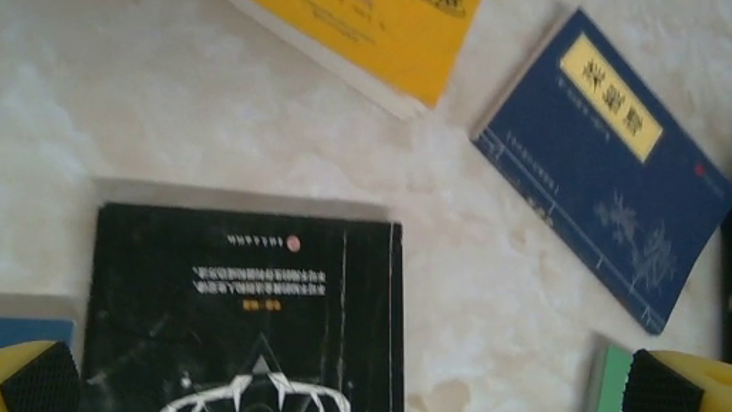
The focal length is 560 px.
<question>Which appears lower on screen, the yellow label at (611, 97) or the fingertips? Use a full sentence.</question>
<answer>The fingertips are lower in the photo.</answer>
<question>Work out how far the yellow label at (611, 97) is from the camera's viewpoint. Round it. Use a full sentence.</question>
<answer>The z-distance from the camera to the yellow label at (611, 97) is 38 centimetres.</answer>
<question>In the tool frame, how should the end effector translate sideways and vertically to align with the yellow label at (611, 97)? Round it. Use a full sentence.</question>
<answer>To center the yellow label at (611, 97) on the tool axis, the gripper moves 18 centimetres right and 5 centimetres down.</answer>
